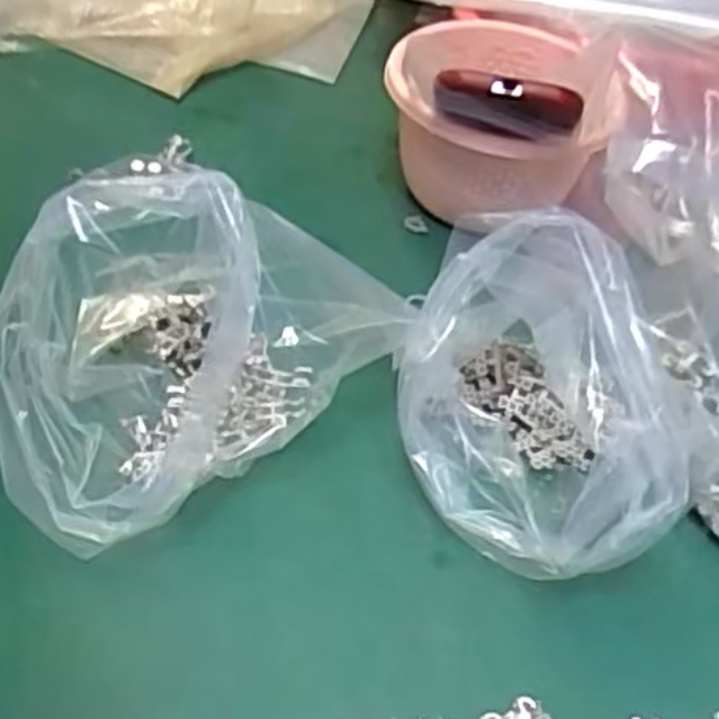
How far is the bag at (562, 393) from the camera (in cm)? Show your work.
Endpoints: (551, 209), (551, 580)
Real size ≈ 17.0 cm
Size in pixels = 580 − 209 = 371 px
Focal length ≈ 900 px
Distance from the camera = focal length × real size ÷ size in pixels = 900 × 17.0 ÷ 371 = 41.2 cm
